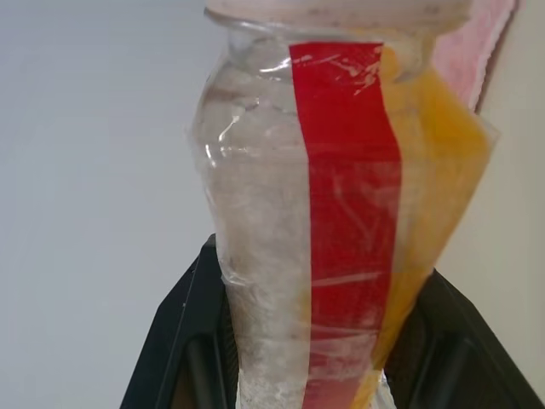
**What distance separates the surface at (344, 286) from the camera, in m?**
About 0.06 m from the camera.

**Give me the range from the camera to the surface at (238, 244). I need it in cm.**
Close to 6 cm.

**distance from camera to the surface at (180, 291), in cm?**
Estimated at 7 cm.

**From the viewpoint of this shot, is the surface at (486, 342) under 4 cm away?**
No.

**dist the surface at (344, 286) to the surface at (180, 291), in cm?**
That's roughly 3 cm.

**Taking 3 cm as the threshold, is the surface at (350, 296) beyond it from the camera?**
Yes.

